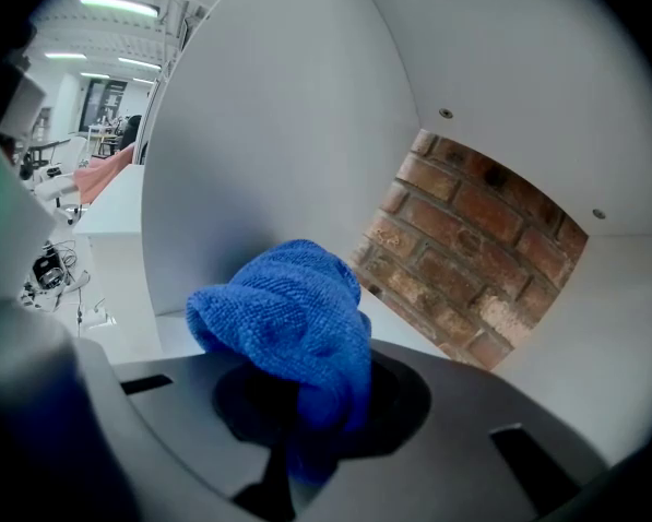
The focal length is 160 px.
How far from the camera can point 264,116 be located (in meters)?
0.058

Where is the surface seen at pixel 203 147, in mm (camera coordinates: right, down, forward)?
(-51, -46, 51)

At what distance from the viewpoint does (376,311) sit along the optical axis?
0.208 metres

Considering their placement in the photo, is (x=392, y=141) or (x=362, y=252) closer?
(x=392, y=141)

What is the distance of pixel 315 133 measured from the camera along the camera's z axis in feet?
0.269

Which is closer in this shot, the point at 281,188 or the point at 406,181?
the point at 281,188

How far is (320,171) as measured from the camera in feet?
0.344

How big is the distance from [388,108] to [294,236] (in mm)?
136

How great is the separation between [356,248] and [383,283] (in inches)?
3.41

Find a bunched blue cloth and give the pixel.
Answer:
(288, 324)

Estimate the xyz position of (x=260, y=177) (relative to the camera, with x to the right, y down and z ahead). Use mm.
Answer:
(-35, -44, 79)

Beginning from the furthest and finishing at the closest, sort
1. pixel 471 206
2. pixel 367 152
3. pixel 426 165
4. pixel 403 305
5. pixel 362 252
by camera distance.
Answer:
1. pixel 362 252
2. pixel 403 305
3. pixel 426 165
4. pixel 471 206
5. pixel 367 152

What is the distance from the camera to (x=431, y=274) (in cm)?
24.7

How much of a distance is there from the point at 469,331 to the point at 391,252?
195mm

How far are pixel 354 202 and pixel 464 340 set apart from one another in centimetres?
29.4

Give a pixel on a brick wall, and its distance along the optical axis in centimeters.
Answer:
(472, 249), 20.5 centimeters

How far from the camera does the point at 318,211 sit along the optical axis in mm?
131

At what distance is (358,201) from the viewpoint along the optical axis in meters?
0.166

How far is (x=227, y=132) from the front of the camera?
0.174 feet
